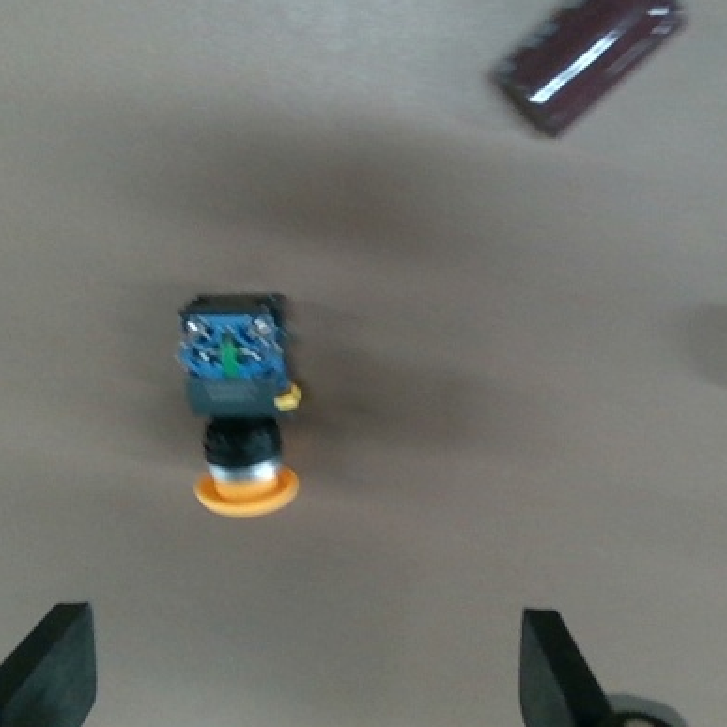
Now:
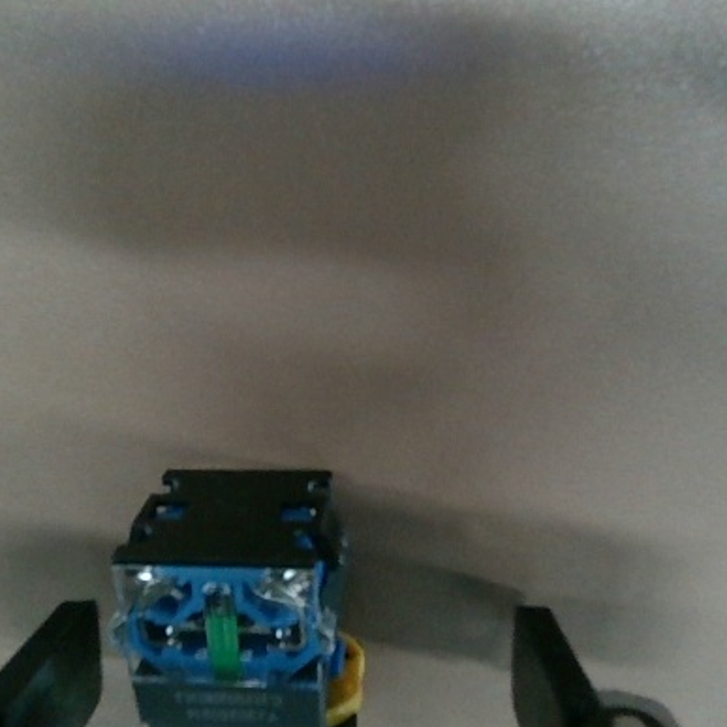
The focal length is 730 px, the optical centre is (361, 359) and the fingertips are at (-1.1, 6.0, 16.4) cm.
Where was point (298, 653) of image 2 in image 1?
[264, 365]
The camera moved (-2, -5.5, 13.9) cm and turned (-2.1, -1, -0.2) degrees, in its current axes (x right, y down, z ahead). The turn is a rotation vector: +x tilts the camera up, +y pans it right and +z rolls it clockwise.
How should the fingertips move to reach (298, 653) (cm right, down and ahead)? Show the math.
Match in image 1: (264, 365)
Lens distortion: small
With the camera's turn undone = (264, 365) rotated by (2.1, 1, 0.2) degrees = (277, 338)
Shift in y = 338 - 653 = -315 px
Pixels from centre = 338 - 359 = -21 px
Depth = (focal length * move down - pixels from centre * move ahead) / shift = (730 * (-5.5) - (-21) * 13.9) / (-315) = (-4015 - (-291.9)) / (-315) = -3723.1 / (-315) = 11.8 cm
Right of the camera = (x - centre x) * depth / focal length = (298 - 361) * 11.8 / 730 = -1.0 cm
Down from the camera = (y - centre y) * depth / focal length = (653 - 359) * 11.8 / 730 = 4.8 cm
From the fingertips = (right, down, depth) - fingertips = (-1.0, 4.8, 11.8) - (-1.1, 6.0, 16.4) = (0.1, -1.2, -4.6) cm
Between the fingers? maybe
